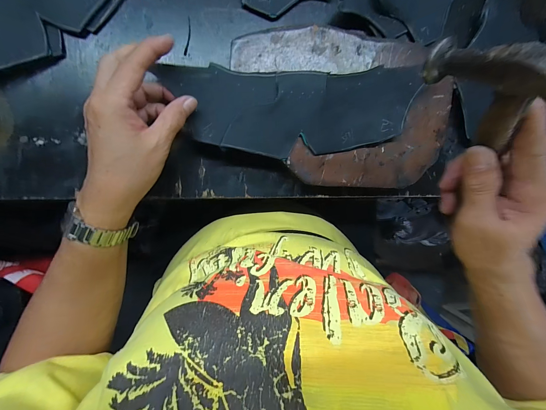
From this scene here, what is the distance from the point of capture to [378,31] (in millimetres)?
298

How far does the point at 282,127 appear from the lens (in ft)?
0.894

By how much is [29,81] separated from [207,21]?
0.191 m

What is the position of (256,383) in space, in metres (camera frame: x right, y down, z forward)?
(-0.009, 0.101, 0.139)

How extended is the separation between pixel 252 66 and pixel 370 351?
0.280 m

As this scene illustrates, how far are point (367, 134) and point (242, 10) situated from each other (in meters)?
0.198

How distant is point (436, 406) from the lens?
0.141 m

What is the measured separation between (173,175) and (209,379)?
20.6 centimetres

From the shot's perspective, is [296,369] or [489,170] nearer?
[296,369]

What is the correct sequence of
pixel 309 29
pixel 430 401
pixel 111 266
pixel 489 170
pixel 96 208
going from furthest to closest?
pixel 309 29, pixel 111 266, pixel 96 208, pixel 489 170, pixel 430 401

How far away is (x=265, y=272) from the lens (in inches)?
8.45

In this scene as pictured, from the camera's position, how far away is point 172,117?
223 millimetres

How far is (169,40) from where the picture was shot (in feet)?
0.704

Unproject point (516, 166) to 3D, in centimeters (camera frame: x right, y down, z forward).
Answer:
(17.0, -2.7, 17.2)

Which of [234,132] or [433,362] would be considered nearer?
[433,362]

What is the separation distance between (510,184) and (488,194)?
0.55 inches

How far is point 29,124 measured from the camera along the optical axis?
0.254m

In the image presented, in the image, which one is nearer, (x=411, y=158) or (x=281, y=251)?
(x=281, y=251)

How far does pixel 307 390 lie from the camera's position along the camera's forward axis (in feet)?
0.458

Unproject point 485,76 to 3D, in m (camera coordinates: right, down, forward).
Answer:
(0.129, -0.078, 0.149)

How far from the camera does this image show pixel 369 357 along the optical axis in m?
0.160

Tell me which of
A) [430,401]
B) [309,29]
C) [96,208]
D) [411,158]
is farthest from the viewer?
[411,158]

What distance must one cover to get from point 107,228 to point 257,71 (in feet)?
0.703
